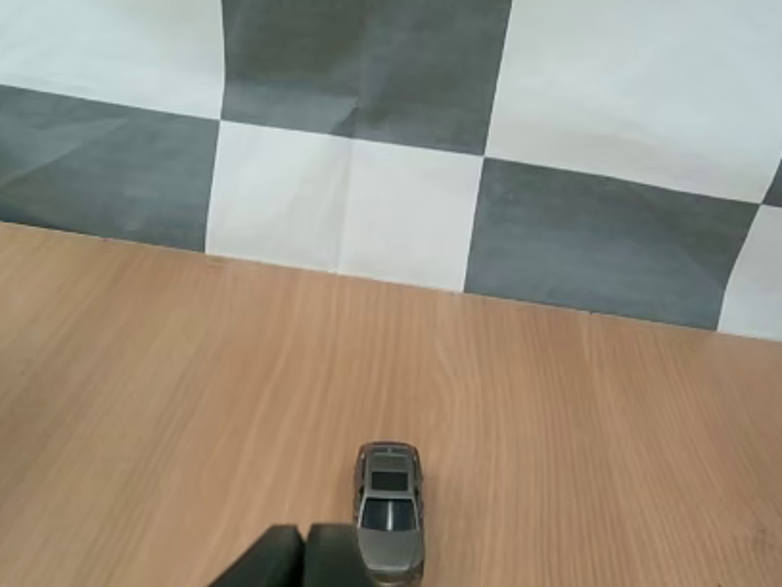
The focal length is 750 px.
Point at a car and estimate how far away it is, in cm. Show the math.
Position in the image: (386, 465)
Edges: (355, 517), (422, 515)
Size in pixels = √((422 − 355)² + (517 − 515)²) = 67 px
Real size ≈ 2.4 cm
Depth = focal length × real size / size in pixels = 750 × 2.4 / 67 = 26.9 cm
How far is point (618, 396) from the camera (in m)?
0.382
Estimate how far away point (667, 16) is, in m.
0.376
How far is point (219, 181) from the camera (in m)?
0.439
